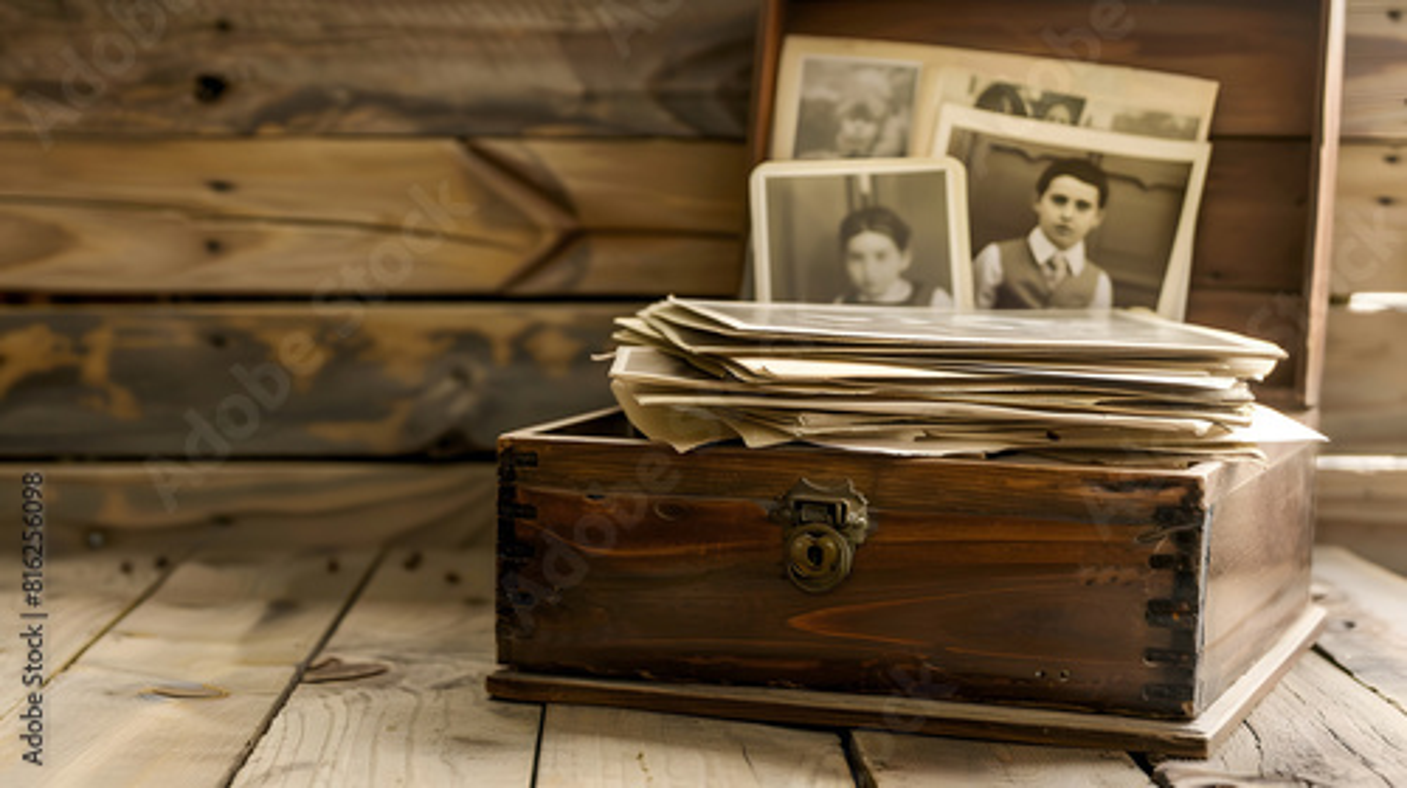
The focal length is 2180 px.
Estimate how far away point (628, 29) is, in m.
0.88
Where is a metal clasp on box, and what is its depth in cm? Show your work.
Location: (820, 533)
Edges: (811, 592), (828, 485)
Span in the image = √((828 − 811)² + (592 − 485)²) = 108 px
True span ≈ 3.3 cm
Depth = focal length × true span / span in the image = 2180 × 3.3 / 108 = 66.6 cm
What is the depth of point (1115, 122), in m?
0.82
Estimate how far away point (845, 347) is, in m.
0.66
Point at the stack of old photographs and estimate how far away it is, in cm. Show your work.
Location: (944, 384)
Edges: (617, 367), (1315, 434)
Span in the image = √((1315 − 617)² + (434 − 367)²) = 701 px
True span ≈ 20.9 cm
Depth = focal length × true span / span in the image = 2180 × 20.9 / 701 = 65.0 cm
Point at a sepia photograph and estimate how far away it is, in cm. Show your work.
Location: (1076, 212)
Edges: (935, 153), (1188, 249)
Span in the image = √((1188 − 935)² + (249 − 153)²) = 271 px
True span ≈ 10.2 cm
Depth = focal length × true span / span in the image = 2180 × 10.2 / 271 = 82.1 cm
